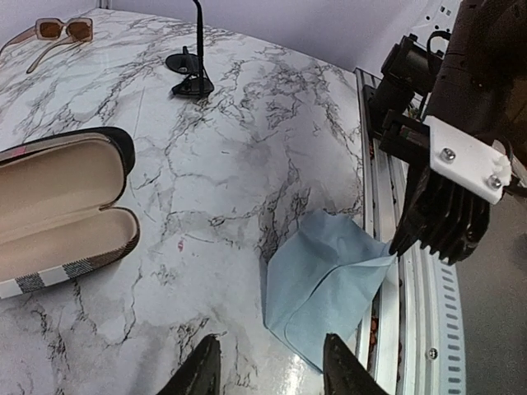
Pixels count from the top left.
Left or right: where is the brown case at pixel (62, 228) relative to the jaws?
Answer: Left.
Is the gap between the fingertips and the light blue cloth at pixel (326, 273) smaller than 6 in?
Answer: Yes.
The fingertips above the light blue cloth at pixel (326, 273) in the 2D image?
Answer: No.
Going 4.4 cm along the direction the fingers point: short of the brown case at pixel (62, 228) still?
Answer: Yes.
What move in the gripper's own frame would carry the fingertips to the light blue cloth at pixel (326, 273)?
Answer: Right by 1.7 in / down by 1.8 in / forward by 3.9 in.
